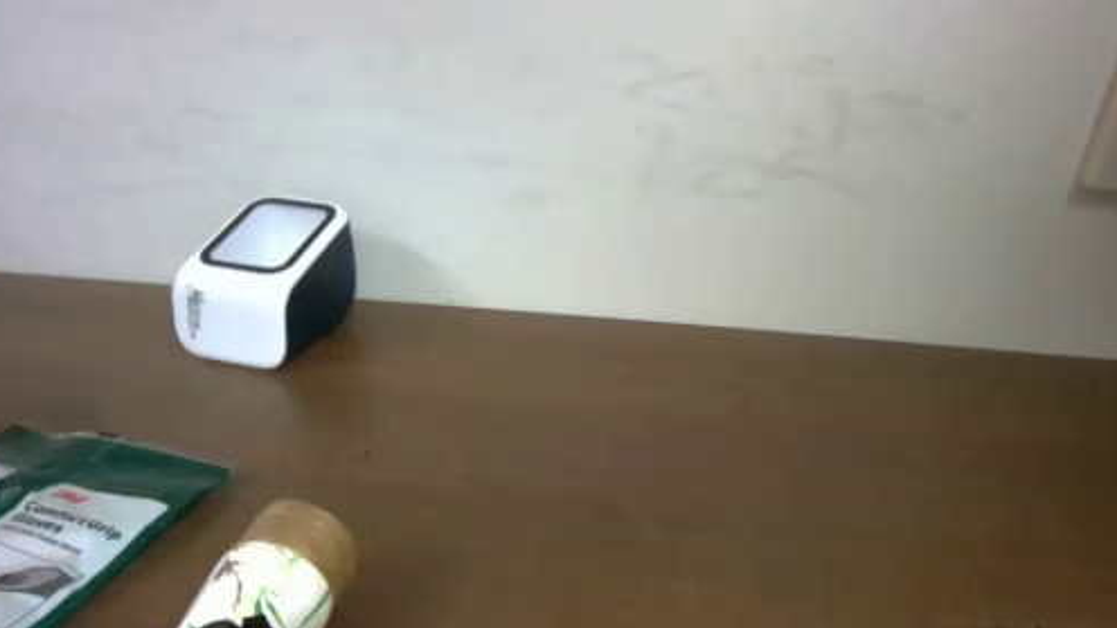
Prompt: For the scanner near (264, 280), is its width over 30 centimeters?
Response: No.

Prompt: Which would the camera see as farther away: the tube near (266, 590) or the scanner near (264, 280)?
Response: scanner

